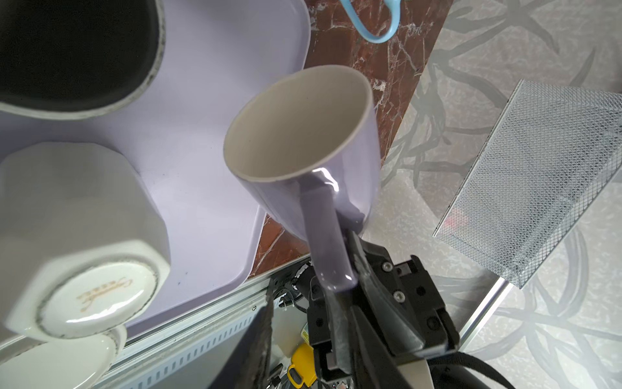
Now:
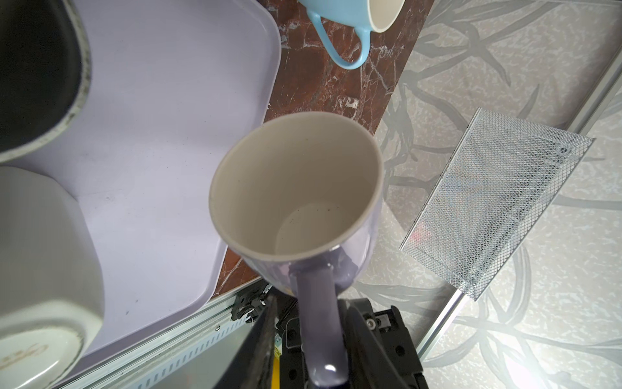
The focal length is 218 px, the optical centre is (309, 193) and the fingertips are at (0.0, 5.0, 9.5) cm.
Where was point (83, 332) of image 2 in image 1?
[157, 272]
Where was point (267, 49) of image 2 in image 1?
[297, 30]
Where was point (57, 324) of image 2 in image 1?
[140, 260]
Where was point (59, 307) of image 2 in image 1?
[140, 246]
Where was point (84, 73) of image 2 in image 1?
[160, 39]
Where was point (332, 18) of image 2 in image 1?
out of view
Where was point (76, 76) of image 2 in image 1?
[155, 42]
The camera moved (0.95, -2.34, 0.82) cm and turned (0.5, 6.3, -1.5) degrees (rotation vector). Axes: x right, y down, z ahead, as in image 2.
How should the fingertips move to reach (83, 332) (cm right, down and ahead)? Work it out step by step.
Same point in image 1: (157, 272)
Lens distortion: small
Without the rotation = (157, 272) rotated by (-0.5, -6.3, 1.5) degrees = (115, 277)
Parallax in y = 277 - 332 = -55 px
Pixels from centre = 277 - 193 = 84 px
Depth = (focal length * move down - pixels from centre * move ahead) / parallax = (218 * (-2.34) - 84 * 0.82) / (-55) = (-510.12 - 68.88) / (-55) = -579 / (-55) = 10.5 cm
Right of the camera: about -10.9 cm
Down from the camera: about 6.3 cm
From the fingertips = (right, down, depth) - fingertips = (-10.9, 6.3, 10.5) - (0.0, 5.0, 9.5) = (-10.9, 1.3, 1.0) cm
Is that point where the fingertips would close? no
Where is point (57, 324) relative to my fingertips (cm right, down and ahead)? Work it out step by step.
Same point in image 1: (140, 260)
Lens distortion: small
Without the rotation = (140, 260) rotated by (-0.5, -6.3, 1.5) degrees = (95, 264)
Parallax in y = 264 - 324 = -60 px
Pixels from centre = 264 - 193 = 71 px
Depth = (focal length * move down - pixels from centre * move ahead) / parallax = (218 * (-2.34) - 71 * 0.82) / (-60) = (-510.12 - 58.22) / (-60) = -568.34 / (-60) = 9.5 cm
Right of the camera: about -11.0 cm
Down from the camera: about 5.3 cm
From the fingertips = (right, down, depth) - fingertips = (-11.0, 5.3, 9.5) - (0.0, 5.0, 9.5) = (-11.0, 0.3, 0.0) cm
Is that point where the fingertips would close? no
